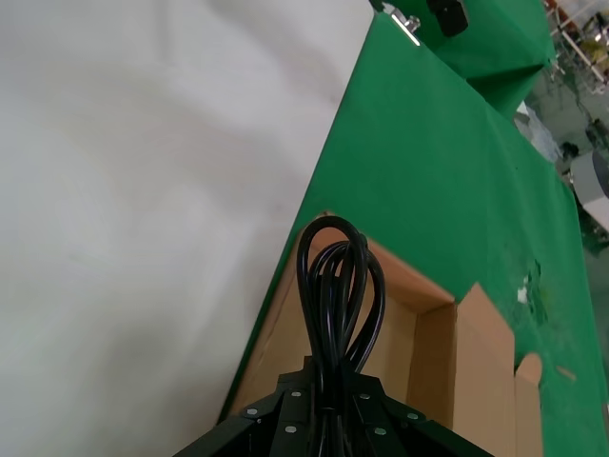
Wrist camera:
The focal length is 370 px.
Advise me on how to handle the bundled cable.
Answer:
Grip the bundle gently without kinking it.
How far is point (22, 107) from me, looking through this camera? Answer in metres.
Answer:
0.280 m
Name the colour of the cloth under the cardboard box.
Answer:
The cloth is green.
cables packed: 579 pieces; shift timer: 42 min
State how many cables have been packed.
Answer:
579 pieces have been packed.
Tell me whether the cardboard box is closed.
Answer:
No, the cardboard box is open.
